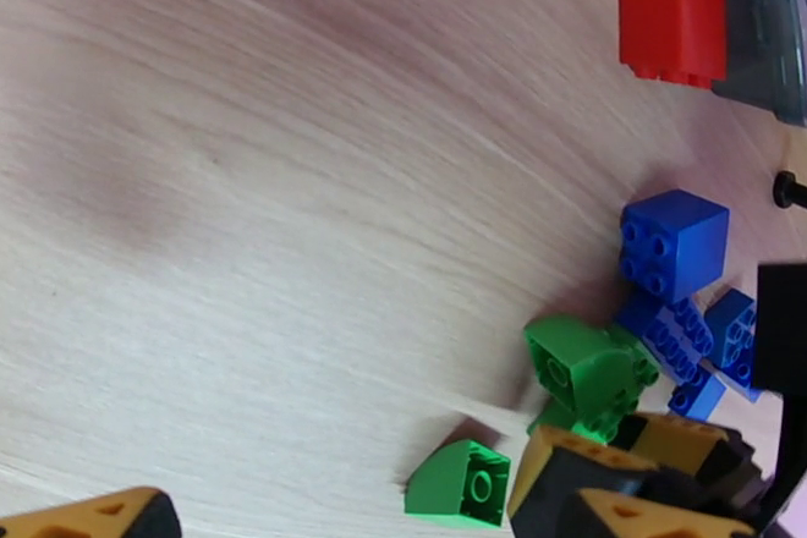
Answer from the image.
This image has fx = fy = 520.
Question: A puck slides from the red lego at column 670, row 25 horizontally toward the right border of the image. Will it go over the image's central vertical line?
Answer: no

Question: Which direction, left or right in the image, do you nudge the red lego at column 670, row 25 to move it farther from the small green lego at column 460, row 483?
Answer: right

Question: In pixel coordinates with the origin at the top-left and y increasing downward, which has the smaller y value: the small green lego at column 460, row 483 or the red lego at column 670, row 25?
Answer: the red lego

